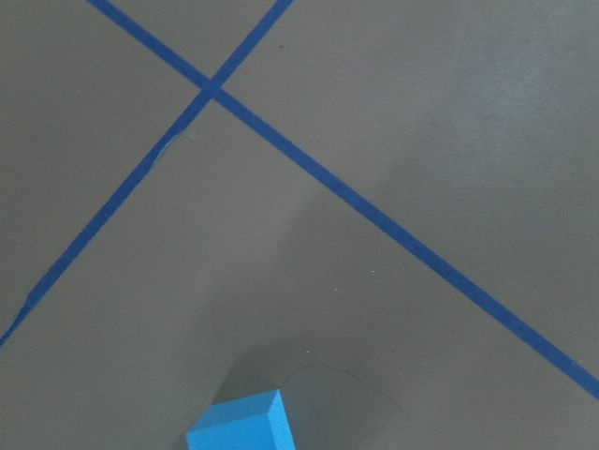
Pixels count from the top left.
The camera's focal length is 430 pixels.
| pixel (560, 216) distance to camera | 0.291 m. |
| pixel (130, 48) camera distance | 0.327 m. |
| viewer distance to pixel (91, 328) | 0.306 m. |
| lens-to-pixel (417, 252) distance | 0.295 m. |
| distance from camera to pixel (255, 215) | 0.306 m. |
